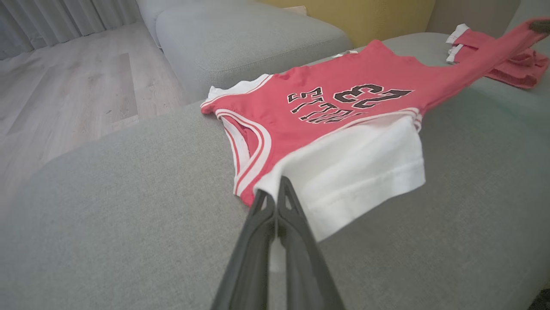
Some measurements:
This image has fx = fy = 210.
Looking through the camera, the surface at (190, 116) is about 14 inches away.
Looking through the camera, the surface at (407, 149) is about 5 inches away.
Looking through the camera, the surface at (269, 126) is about 11 inches away.
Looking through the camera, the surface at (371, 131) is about 6 inches away.
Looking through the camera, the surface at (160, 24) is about 44 inches away.
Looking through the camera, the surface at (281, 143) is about 10 inches away.
